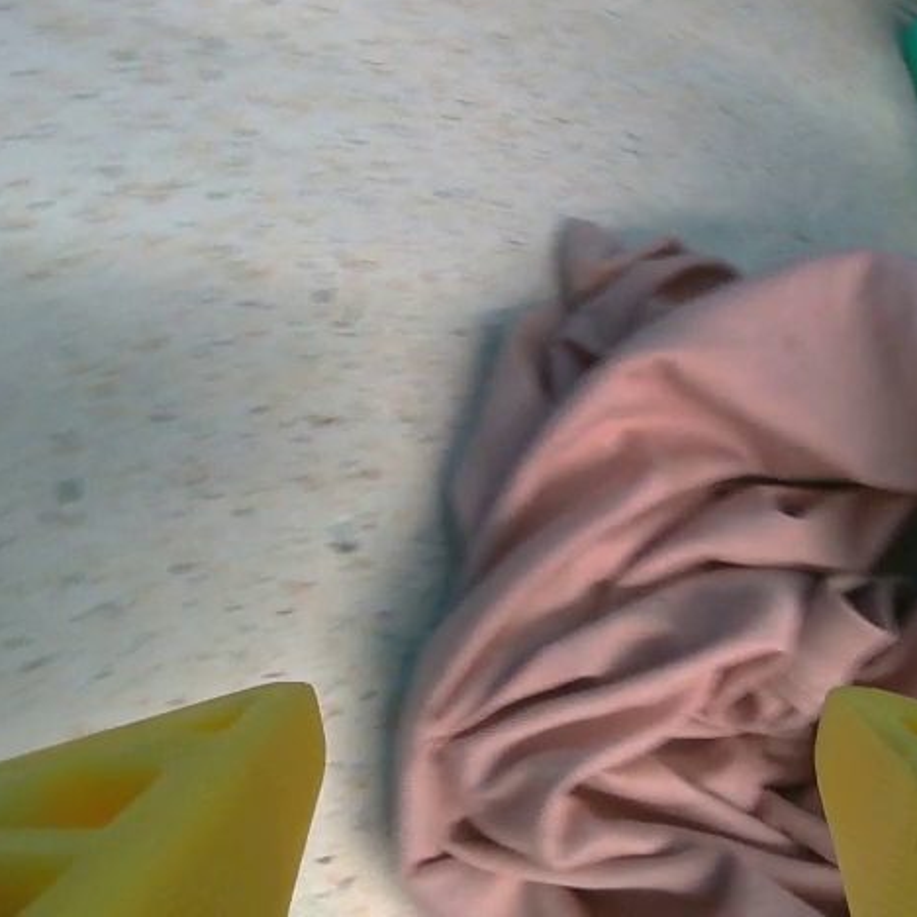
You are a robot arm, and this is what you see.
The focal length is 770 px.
With respect to the gripper tips, the lateral displacement of the pink t-shirt seen at (718, 567) is 0.040 metres right.
Along where the gripper points, the separation between its tips and the pink t-shirt seen at (718, 567) is 0.103 metres.
